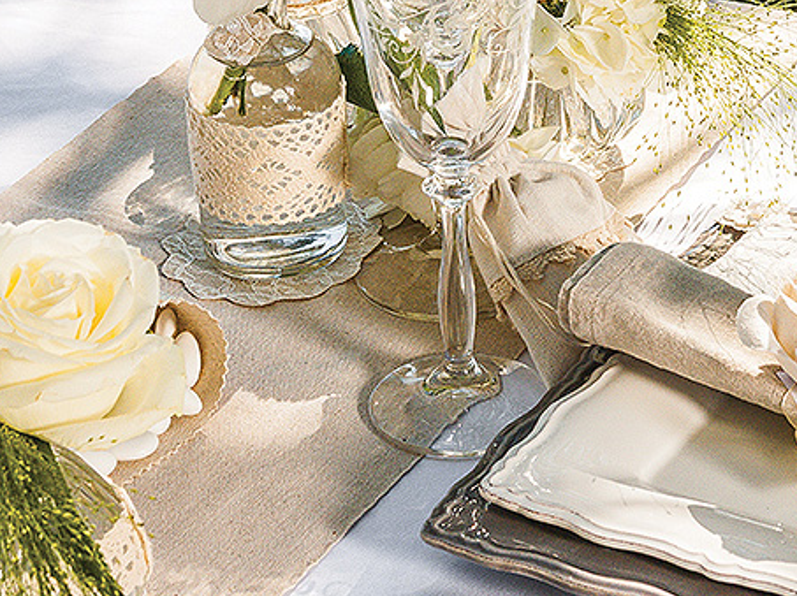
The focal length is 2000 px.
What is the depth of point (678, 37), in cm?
90.3
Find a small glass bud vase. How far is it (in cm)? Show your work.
Location: (270, 146)
Endpoints: (259, 13), (277, 273)
Size in pixels = sqrt((277 - 259)^2 + (273 - 13)^2) = 261 px
Real size ≈ 11.5 cm
Distance from the camera = focal length * real size / size in pixels = 2000 * 11.5 / 261 = 88.1 cm
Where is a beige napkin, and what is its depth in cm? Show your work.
Location: (667, 320)
Endpoints: (577, 271), (787, 391)
Size in pixels = sqrt((787 - 577)^2 + (391 - 271)^2) = 242 px
Real size ≈ 9.2 cm
Distance from the camera = focal length * real size / size in pixels = 2000 * 9.2 / 242 = 76.0 cm
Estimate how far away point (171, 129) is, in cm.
105.6
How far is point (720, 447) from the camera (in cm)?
73.4
